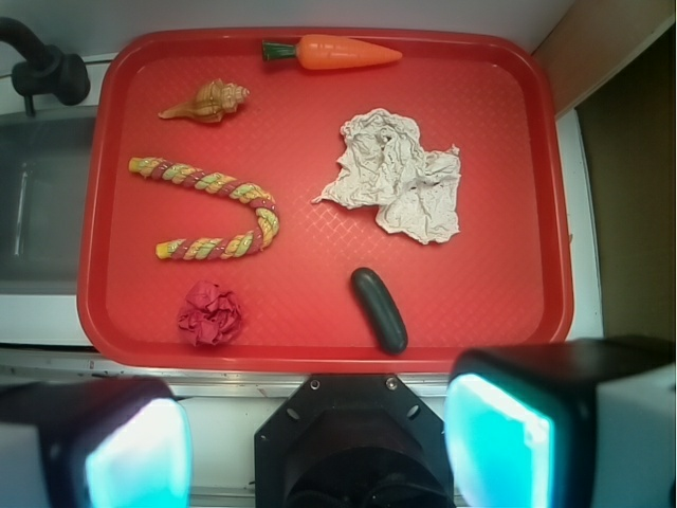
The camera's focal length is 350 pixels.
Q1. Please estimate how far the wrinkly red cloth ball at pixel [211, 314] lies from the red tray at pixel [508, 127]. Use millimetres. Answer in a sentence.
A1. The real-world distance between the wrinkly red cloth ball at pixel [211, 314] and the red tray at pixel [508, 127] is approximately 301mm.

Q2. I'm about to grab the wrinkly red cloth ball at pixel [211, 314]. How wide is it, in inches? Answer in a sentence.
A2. The real width of the wrinkly red cloth ball at pixel [211, 314] is roughly 1.8in.

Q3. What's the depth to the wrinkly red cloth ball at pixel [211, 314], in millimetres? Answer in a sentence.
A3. The camera is separated from the wrinkly red cloth ball at pixel [211, 314] by 256mm.

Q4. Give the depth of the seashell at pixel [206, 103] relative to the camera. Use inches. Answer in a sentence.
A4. Measured from the camera, the seashell at pixel [206, 103] is 11.3in away.

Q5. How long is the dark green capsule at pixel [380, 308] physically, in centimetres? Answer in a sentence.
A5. The length of the dark green capsule at pixel [380, 308] is about 7.3cm.

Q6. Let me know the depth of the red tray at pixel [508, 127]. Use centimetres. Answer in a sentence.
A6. In this image, the depth of the red tray at pixel [508, 127] is roughly 30.5cm.

